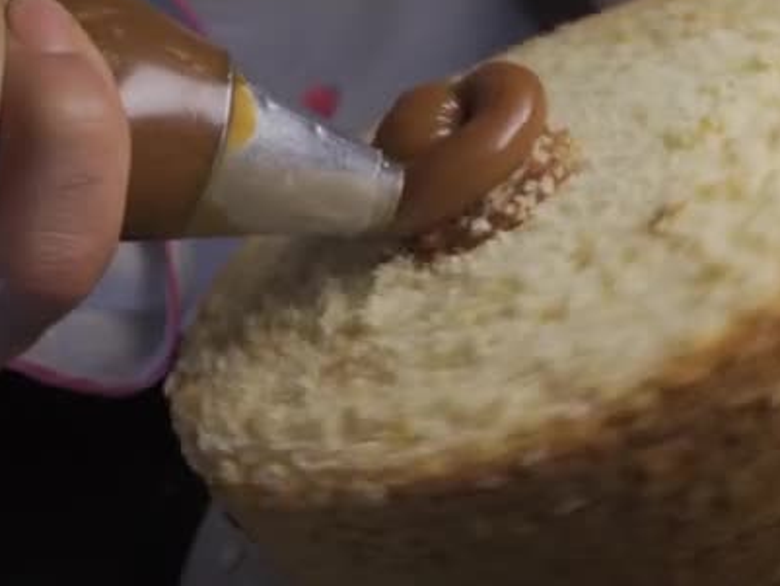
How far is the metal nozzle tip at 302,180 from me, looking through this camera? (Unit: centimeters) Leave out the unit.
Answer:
42.5
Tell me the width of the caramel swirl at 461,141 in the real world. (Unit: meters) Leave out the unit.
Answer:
0.024
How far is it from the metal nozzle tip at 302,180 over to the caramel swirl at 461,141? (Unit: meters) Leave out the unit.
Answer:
0.047
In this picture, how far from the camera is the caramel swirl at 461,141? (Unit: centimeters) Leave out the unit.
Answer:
46.1
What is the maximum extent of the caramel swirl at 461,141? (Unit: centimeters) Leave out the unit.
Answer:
3.9
